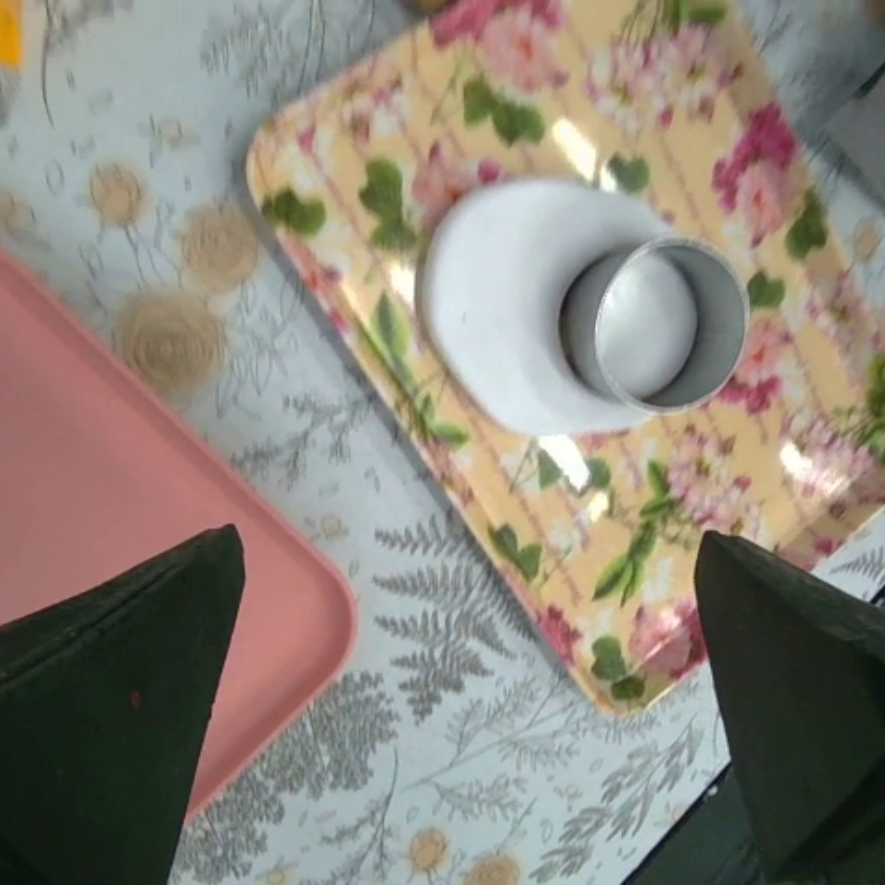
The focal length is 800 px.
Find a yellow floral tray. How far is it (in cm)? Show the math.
Pixel: (605, 91)
Opposite edges: (415, 441), (808, 176)
Size in the image = √((808 - 415)² + (441 - 176)²) = 474 px
Physical size ≈ 21.2 cm
Depth = focal length · physical size / size in the image = 800 · 21.2 / 474 = 35.8 cm
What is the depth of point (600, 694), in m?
0.364
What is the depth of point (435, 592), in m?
0.345
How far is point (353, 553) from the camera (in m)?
0.331
